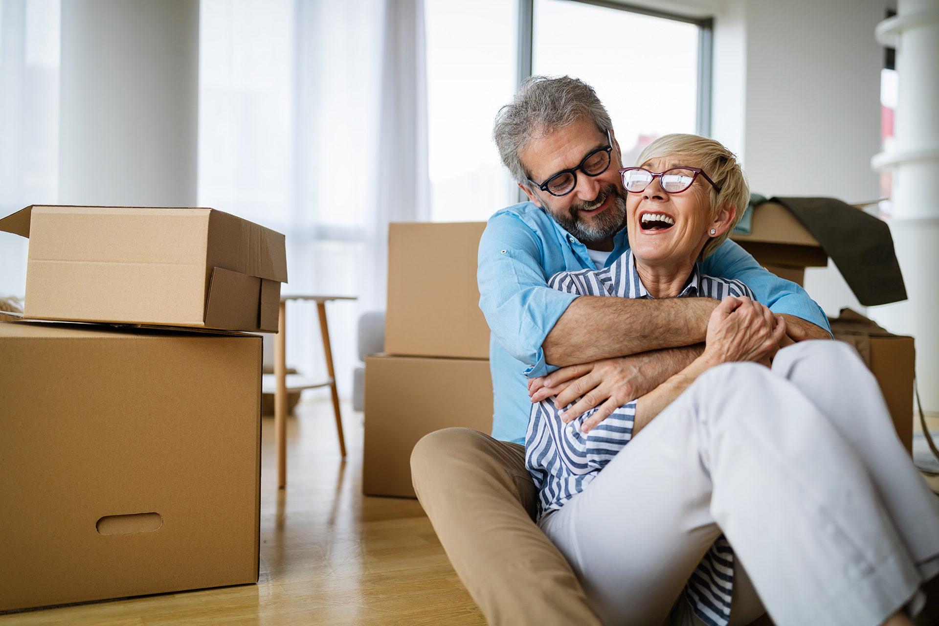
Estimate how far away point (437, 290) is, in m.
1.780
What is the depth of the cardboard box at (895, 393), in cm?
180.4
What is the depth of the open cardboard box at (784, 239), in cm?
186.6
